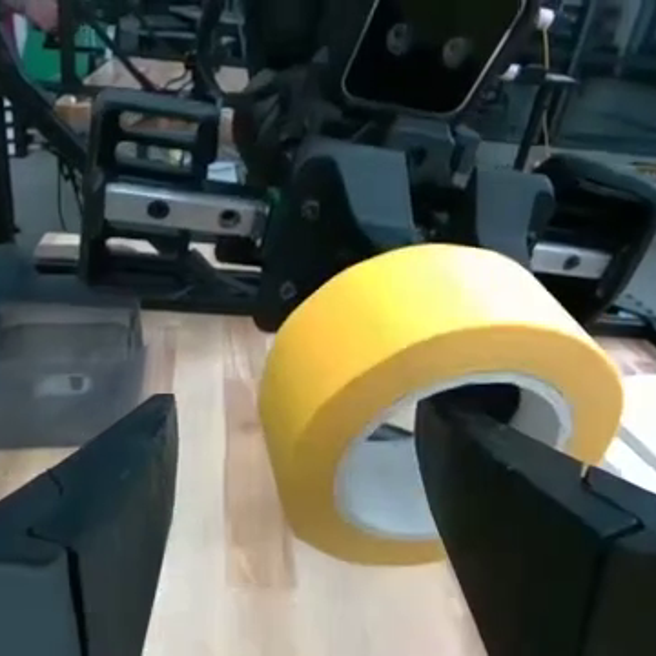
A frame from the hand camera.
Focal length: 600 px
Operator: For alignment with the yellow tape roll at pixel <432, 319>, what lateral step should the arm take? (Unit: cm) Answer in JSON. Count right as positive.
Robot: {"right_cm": 1.7}
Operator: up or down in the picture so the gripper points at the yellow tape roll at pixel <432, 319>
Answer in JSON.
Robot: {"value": "up"}
